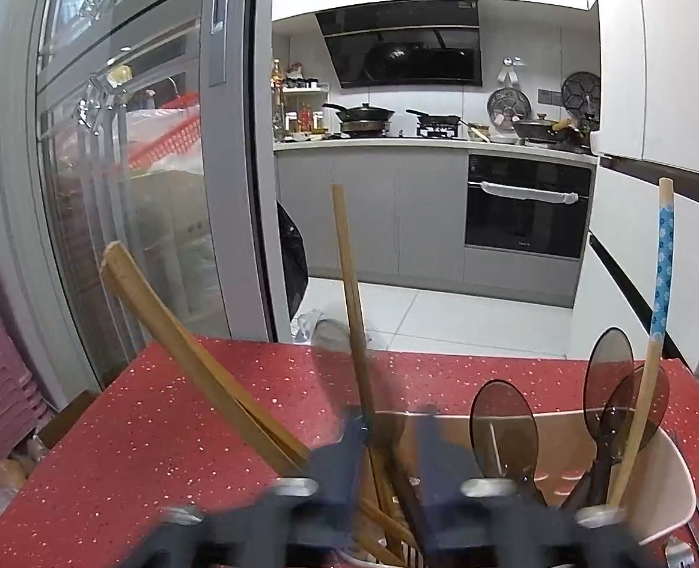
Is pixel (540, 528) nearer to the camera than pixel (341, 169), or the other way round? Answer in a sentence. That's pixel (540, 528).
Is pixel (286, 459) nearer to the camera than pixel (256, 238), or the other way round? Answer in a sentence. That's pixel (286, 459).
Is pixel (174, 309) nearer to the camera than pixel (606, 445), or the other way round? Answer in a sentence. That's pixel (606, 445).
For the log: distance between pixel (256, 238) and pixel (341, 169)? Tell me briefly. approx 149.4 centimeters
